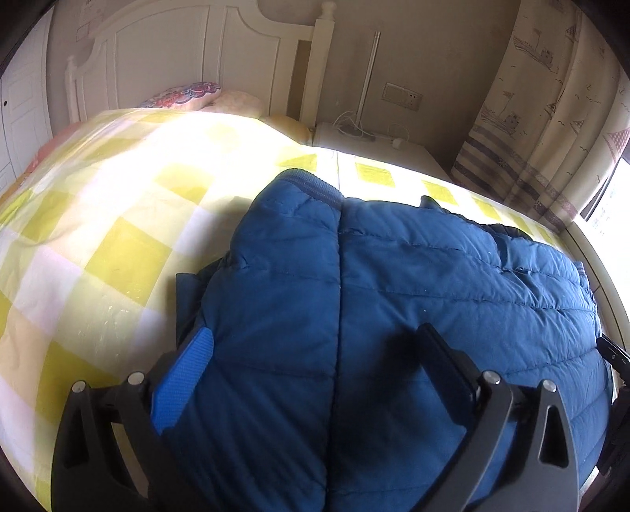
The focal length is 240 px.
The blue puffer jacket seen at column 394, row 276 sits 13cm from the camera.
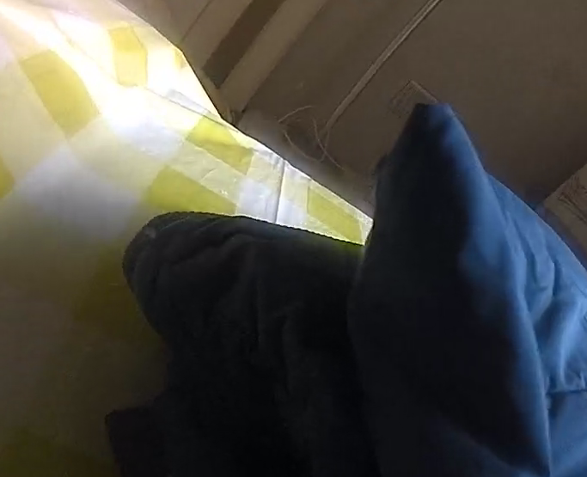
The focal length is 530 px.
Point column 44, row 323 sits 18cm from the camera.
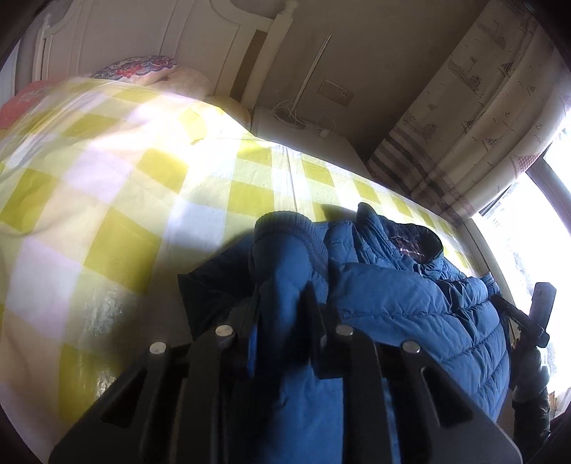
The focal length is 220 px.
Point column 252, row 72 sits 76cm from the camera.
